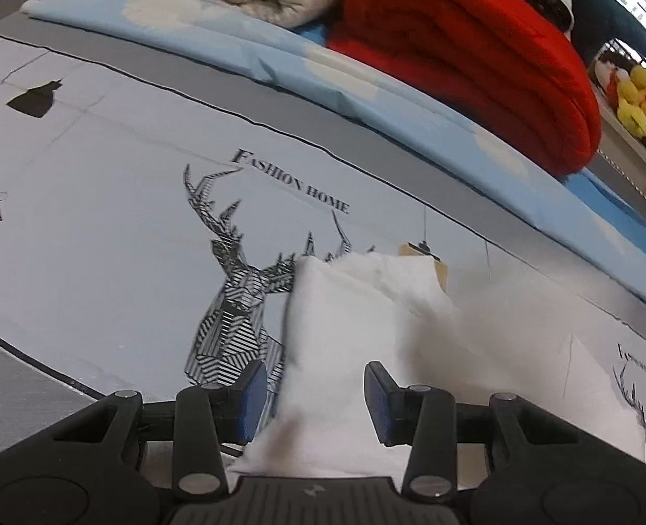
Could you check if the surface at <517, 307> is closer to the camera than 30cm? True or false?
False

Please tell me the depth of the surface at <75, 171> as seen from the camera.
~28.7cm

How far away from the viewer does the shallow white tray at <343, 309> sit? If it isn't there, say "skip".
skip

